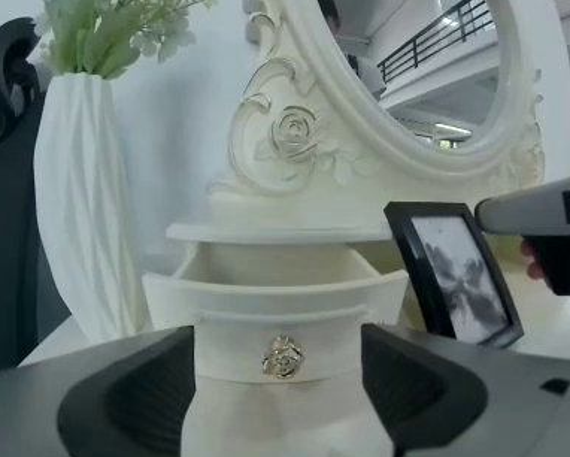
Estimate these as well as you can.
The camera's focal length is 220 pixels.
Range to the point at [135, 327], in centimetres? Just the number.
16.3
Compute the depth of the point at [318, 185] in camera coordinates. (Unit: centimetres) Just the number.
30.7
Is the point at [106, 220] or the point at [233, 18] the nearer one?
point at [106, 220]
